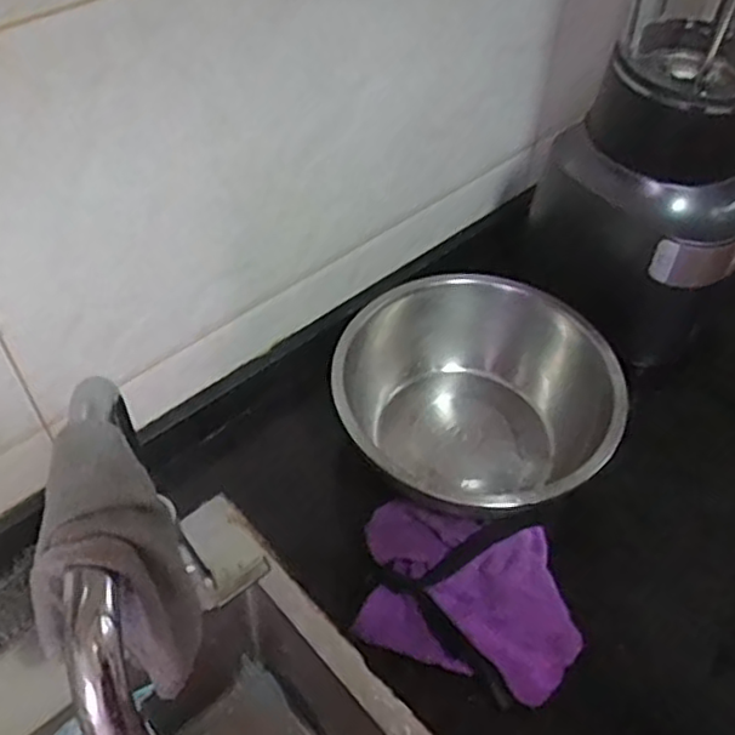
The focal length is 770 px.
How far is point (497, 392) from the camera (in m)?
0.643
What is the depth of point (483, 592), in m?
0.603
